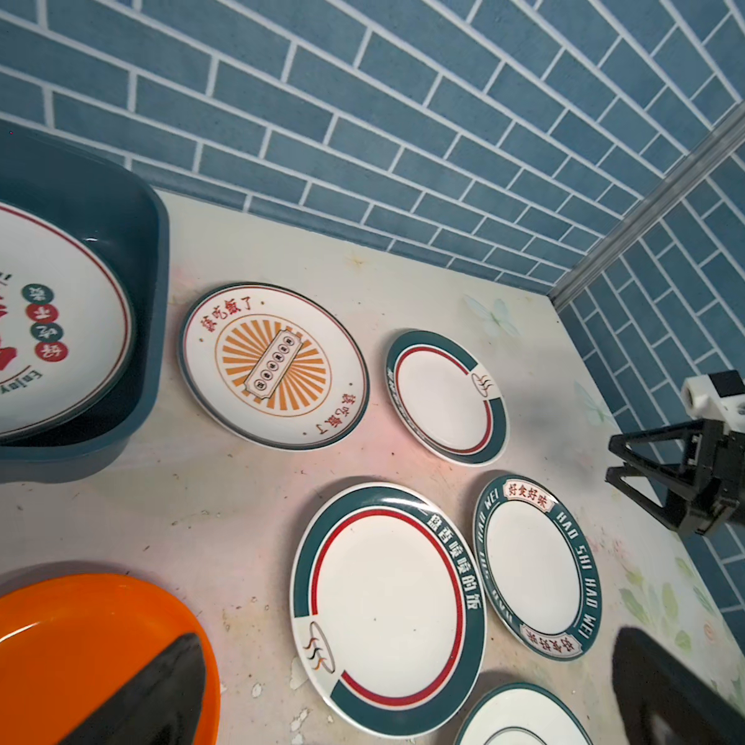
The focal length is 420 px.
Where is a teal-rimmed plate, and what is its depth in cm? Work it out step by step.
Location: (445, 394)
Edge pixels: (391, 343), (501, 453)
Apparent size = √((501 - 391)² + (453 - 343)²) = 156 px
True size ≈ 18.3 cm
Depth = focal length · true size / apparent size = 420 · 18.3 / 156 = 49.3 cm
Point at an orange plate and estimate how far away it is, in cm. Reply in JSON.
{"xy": [27, 665], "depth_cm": 22.3}
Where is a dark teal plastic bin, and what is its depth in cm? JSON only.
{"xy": [106, 197], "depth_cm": 34.2}
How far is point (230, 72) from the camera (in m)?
0.41
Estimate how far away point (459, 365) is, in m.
0.57
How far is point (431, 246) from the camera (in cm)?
68.1
